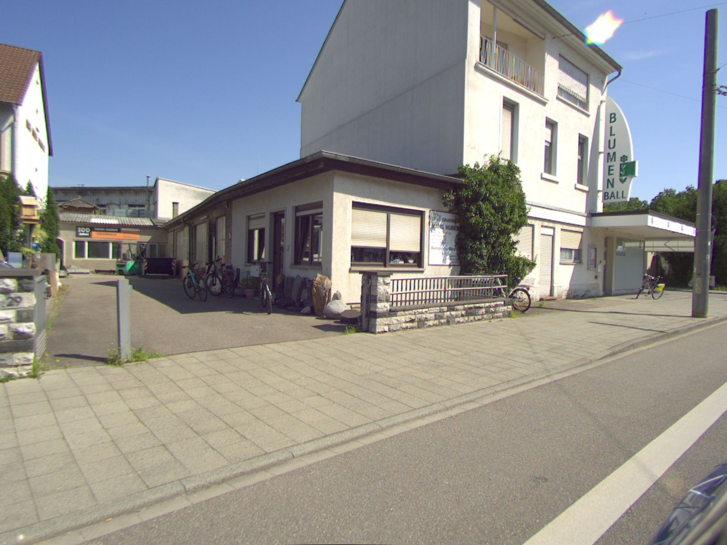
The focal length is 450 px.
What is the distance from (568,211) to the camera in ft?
59.9

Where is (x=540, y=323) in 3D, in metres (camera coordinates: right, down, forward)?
(4.11, 1.14, 10.74)

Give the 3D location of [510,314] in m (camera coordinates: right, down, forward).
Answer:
(3.82, 1.06, 11.99)

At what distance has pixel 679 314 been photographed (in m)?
14.6

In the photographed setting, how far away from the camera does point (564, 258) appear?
1848 cm

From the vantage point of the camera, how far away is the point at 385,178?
11.3m

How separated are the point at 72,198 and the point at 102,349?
38.0 m

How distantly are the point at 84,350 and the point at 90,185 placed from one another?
39633mm

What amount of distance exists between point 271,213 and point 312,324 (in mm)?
4008

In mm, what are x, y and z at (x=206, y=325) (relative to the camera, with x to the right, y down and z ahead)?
(-2908, 951, 8212)

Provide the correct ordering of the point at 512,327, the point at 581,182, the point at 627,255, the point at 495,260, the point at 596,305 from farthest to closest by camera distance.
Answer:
the point at 627,255 > the point at 581,182 > the point at 596,305 > the point at 495,260 > the point at 512,327

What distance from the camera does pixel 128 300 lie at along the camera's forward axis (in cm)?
1168

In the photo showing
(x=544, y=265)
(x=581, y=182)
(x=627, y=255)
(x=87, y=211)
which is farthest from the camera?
(x=87, y=211)

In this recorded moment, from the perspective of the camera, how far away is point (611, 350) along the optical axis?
26.9 ft

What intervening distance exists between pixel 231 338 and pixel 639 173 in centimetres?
1896

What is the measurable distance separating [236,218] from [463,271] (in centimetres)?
720

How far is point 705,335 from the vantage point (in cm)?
1073

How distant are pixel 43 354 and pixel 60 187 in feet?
139

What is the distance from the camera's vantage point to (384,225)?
1149 centimetres

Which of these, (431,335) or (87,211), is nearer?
(431,335)

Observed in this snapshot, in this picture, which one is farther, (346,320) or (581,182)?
(581,182)

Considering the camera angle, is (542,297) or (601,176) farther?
(601,176)

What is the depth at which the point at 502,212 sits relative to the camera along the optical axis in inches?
548
